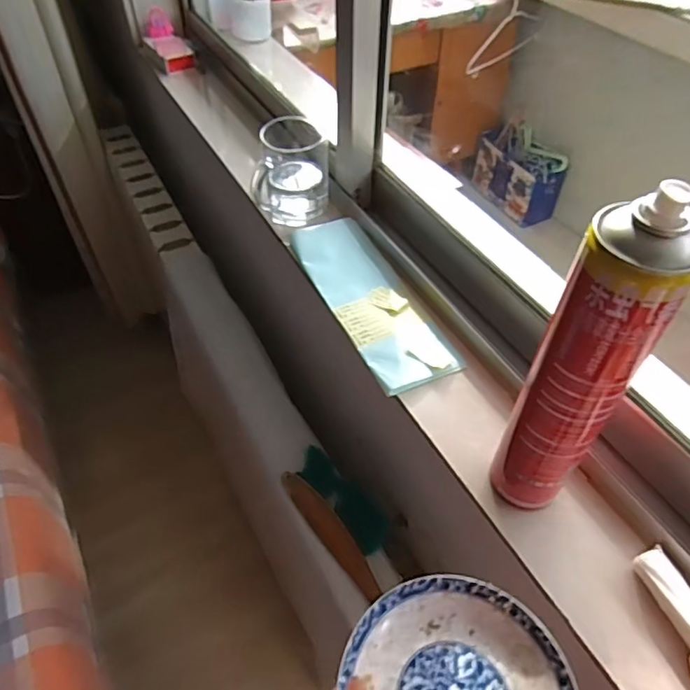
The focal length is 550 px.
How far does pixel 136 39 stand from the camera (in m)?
1.13

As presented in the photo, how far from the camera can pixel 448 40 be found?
6.177 ft

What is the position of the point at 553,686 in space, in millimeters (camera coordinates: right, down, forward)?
(140, 230, 373)

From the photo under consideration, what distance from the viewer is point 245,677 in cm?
112.2

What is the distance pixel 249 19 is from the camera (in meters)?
1.20

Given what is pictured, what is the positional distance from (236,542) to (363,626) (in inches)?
38.05

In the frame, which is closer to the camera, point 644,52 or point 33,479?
point 33,479

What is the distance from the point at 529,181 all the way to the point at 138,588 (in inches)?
72.92

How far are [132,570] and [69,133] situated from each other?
103.5 centimetres

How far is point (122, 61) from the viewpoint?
1.55m

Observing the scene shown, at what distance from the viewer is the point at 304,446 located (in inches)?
31.06

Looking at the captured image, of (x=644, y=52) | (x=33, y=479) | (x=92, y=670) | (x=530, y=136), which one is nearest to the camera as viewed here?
(x=92, y=670)

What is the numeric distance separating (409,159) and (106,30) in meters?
0.91

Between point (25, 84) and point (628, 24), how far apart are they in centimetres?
165.4

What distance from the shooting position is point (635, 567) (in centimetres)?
47.2

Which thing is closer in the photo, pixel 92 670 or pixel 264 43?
pixel 92 670

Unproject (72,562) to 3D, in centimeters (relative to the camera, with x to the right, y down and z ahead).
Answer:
(-51.3, 40.9, 104.1)

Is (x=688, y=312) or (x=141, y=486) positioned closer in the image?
(x=141, y=486)

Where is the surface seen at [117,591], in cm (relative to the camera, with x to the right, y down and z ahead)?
(-51.7, 56.0, 125.7)

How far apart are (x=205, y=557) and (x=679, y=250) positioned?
1.24 metres

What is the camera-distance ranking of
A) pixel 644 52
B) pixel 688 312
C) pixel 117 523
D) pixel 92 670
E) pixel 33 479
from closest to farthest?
pixel 92 670, pixel 33 479, pixel 117 523, pixel 644 52, pixel 688 312

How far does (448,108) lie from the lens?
2.08 m

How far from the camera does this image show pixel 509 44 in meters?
1.96
